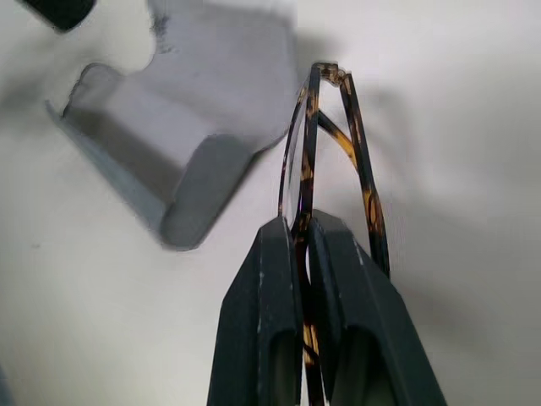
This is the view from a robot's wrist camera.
Input: I need to know: is pixel (229, 153) nearer the camera than pixel (143, 79) is? Format: JSON
Output: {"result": true}
Input: how far between pixel (342, 294) and pixel (305, 211)
[inches] Format: JSON
Output: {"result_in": 1.2}
Input: Which object, pixel (305, 211) or pixel (342, 294), has more distance to the camera? Format: JSON
Output: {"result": "pixel (305, 211)"}
Input: Figure out whether pixel (404, 96) or pixel (290, 61) is nearer the camera. Format: JSON
Output: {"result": "pixel (404, 96)"}
Input: How far off is pixel (89, 116) from whoever took this picture? [inches] Format: JSON
Output: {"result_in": 10.4}
Input: What's the as-the-crow-flies distance from pixel (89, 116) to pixel (143, 79)? [inches] Format: JSON
Output: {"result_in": 2.2}
